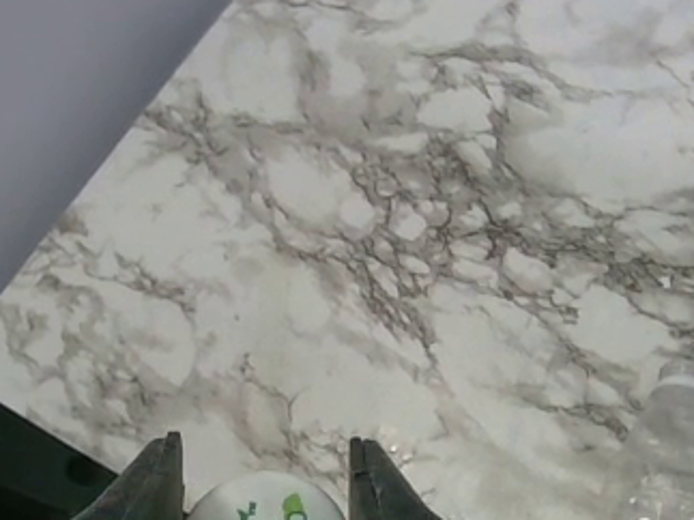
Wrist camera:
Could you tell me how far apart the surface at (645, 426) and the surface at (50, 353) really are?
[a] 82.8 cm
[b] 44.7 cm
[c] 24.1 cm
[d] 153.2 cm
b
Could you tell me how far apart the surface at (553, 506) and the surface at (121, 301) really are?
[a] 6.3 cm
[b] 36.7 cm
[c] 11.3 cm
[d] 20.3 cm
b
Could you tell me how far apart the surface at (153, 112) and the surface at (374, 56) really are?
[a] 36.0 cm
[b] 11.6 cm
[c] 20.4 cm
c
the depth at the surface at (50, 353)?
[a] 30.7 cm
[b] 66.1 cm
b
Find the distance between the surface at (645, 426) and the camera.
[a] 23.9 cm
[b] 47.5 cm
b
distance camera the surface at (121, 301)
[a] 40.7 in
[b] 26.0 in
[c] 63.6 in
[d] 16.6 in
b
